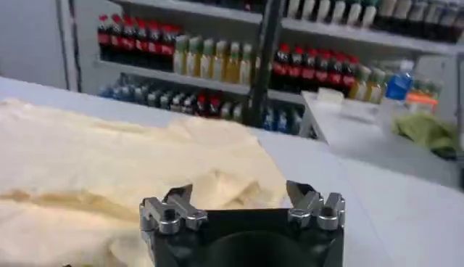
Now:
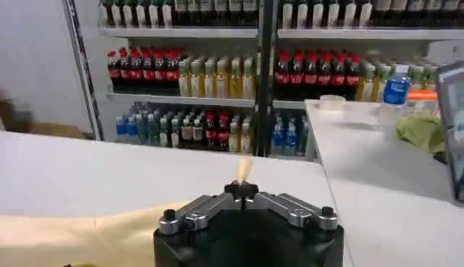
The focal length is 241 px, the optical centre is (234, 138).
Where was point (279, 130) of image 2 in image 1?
[270, 121]
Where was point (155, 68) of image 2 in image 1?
[150, 40]
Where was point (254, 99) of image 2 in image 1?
[249, 86]
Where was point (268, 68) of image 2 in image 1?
[268, 56]
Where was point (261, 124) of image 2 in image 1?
[254, 110]
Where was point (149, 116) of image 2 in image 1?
[136, 90]
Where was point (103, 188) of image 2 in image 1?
[91, 135]
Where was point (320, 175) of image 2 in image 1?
[325, 152]
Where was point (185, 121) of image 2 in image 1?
[174, 100]
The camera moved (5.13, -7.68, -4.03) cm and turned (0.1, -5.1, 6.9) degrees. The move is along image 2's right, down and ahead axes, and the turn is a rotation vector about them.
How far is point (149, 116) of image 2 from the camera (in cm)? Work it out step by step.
Match in image 1: (136, 90)
Lens distortion: small
Without the rotation = (136, 90) rotated by (-0.1, 5.1, -6.9) degrees = (155, 102)
Parallax in y = 102 - 116 = -14 px
Pixels from centre = 102 - 138 = -36 px
Depth = (focal length * move down - pixels from centre * move ahead) / parallax = (241 * (-7.68) - (-36) * (-4.03)) / (-14) = (-1850.88 - 145.08) / (-14) = -1995.96 / (-14) = 142.6 cm
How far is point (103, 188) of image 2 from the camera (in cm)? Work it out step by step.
Match in image 1: (91, 135)
Lens distortion: small
Without the rotation = (91, 135) rotated by (-0.1, 5.1, -6.9) degrees = (119, 151)
Parallax in y = 151 - 188 = -37 px
Pixels from centre = 151 - 138 = 13 px
Depth = (focal length * move down - pixels from centre * move ahead) / parallax = (241 * (-7.68) - 13 * (-4.03)) / (-37) = (-1850.88 - (-52.39)) / (-37) = -1798.49 / (-37) = 48.6 cm
